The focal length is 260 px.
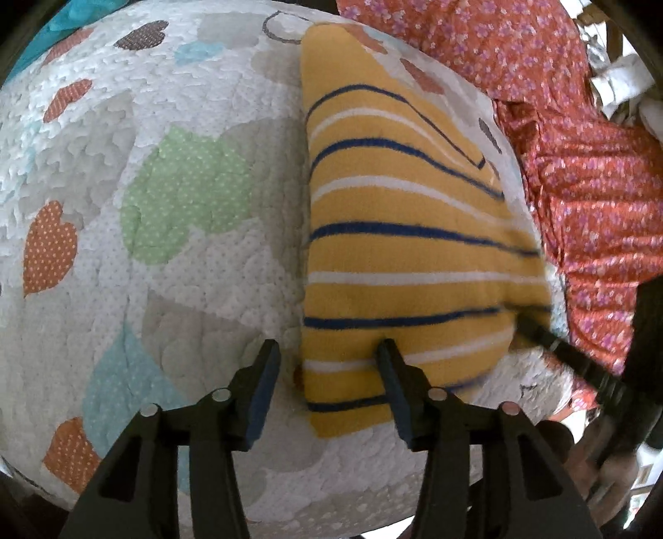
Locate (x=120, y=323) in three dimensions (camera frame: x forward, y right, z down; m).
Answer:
(0.099, -0.110, 0.023)

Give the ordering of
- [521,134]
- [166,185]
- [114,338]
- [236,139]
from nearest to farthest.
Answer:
1. [114,338]
2. [166,185]
3. [236,139]
4. [521,134]

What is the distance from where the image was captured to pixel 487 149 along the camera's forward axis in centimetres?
33.6

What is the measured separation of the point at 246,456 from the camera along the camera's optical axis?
0.366 ft

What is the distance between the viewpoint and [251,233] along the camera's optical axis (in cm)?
14.0

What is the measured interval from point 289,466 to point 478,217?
0.632ft

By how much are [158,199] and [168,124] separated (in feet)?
0.21

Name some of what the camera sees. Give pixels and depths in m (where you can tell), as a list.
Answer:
- heart-print quilt (187, 199): 0.128 m
- yellow striped garment (406, 249): 0.112 m
- red floral cloth (580, 145)

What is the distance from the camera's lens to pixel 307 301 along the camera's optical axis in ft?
0.38

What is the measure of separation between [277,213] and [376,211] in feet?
0.22

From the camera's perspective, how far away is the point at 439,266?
116 mm

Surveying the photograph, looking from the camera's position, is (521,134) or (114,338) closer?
(114,338)

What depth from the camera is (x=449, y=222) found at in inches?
4.84

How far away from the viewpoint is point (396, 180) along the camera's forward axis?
11.2cm

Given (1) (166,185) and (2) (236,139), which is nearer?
(1) (166,185)

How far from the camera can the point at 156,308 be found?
11.0 centimetres

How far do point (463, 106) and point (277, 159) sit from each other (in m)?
0.40

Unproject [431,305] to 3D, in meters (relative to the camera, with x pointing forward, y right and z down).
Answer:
(0.114, 0.048, 0.013)
